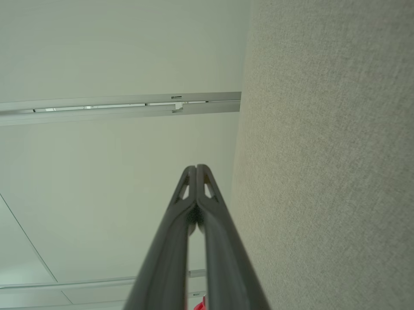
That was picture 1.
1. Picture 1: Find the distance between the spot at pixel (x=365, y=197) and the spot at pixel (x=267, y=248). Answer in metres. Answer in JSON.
{"answer_m": 0.188}
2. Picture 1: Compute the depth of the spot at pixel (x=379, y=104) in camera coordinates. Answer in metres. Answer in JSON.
{"answer_m": 0.138}
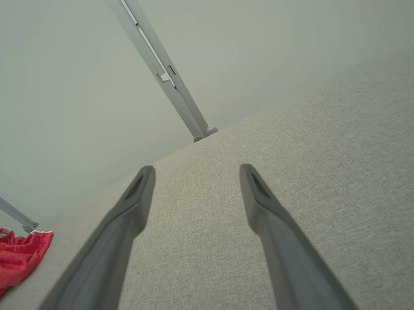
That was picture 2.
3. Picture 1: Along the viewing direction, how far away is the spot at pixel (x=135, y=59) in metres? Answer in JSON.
{"answer_m": 0.653}
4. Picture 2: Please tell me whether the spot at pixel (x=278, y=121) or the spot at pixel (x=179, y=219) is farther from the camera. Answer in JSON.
{"answer": "spot at pixel (x=278, y=121)"}
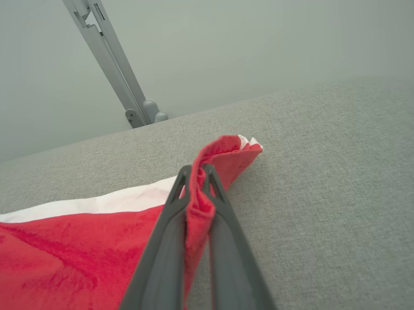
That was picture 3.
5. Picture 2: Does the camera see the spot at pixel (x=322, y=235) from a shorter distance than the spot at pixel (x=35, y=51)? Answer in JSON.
{"answer": true}
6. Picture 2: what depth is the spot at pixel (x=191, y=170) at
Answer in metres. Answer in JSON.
{"answer_m": 0.381}
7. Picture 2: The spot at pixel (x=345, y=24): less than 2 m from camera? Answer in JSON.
{"answer": true}
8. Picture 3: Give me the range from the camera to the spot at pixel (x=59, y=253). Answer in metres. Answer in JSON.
{"answer_m": 0.168}
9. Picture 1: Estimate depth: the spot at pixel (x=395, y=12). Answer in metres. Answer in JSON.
{"answer_m": 0.122}
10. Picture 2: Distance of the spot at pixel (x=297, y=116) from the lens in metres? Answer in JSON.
{"answer_m": 0.365}
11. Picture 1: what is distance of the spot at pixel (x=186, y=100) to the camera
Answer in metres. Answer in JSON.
{"answer_m": 0.743}
